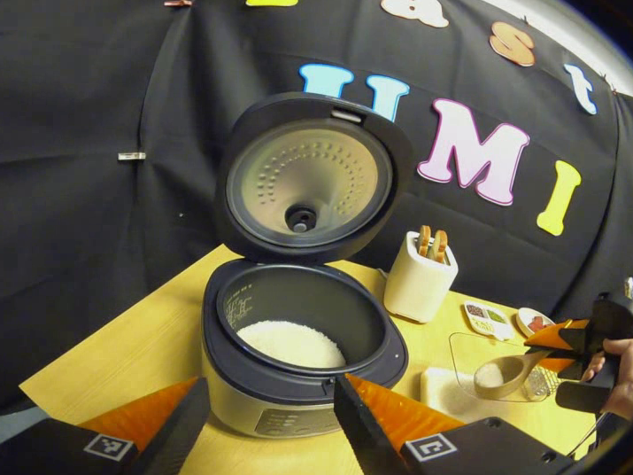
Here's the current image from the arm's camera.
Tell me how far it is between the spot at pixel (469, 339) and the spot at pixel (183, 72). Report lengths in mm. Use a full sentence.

As the crow flies, the spot at pixel (469, 339) to the spot at pixel (183, 72) is 1245 mm.

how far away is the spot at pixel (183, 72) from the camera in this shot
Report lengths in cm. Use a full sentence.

Looking through the camera, the spot at pixel (183, 72) is about 74.4 cm away.

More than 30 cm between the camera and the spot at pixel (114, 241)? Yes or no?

Yes

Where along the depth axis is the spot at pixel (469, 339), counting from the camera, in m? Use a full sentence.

The spot at pixel (469, 339) has a depth from the camera of 0.567 m.

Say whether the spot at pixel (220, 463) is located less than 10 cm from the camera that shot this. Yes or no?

No

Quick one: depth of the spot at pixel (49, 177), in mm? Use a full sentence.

Relative to the camera, the spot at pixel (49, 177) sits at a depth of 467 mm.

